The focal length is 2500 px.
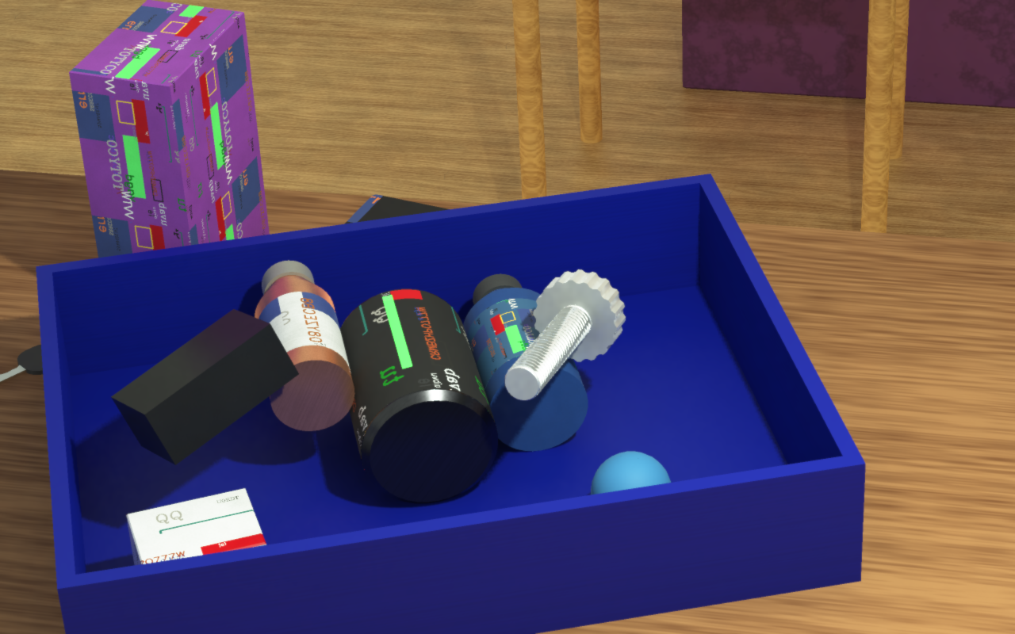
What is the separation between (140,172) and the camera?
145.4 cm

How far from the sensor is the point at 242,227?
1533 mm

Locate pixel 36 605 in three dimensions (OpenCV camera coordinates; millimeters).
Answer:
(-244, 150, 1300)

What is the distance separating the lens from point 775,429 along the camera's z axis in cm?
138.4

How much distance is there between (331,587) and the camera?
48.13 inches

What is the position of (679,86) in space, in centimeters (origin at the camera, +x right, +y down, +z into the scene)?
(22.8, -30.5, 331.2)

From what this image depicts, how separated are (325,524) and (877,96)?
1.445m

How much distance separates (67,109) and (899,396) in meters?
2.104

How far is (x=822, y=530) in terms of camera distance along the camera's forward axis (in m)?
1.263

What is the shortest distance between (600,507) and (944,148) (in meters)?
2.003

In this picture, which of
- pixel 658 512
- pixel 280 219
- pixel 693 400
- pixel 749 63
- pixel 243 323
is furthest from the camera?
pixel 749 63

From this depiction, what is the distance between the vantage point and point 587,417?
1.414m

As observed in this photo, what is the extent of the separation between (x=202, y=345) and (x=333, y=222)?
0.305 meters

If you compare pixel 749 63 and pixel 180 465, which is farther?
pixel 749 63

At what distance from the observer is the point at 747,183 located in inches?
121.74

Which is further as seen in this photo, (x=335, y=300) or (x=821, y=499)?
(x=335, y=300)

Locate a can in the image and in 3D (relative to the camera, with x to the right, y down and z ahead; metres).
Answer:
[417, 398], at (-0.047, 0.043, 1.312)

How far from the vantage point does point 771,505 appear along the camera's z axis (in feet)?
4.094

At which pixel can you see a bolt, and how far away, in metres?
[567, 330], 1.334 metres
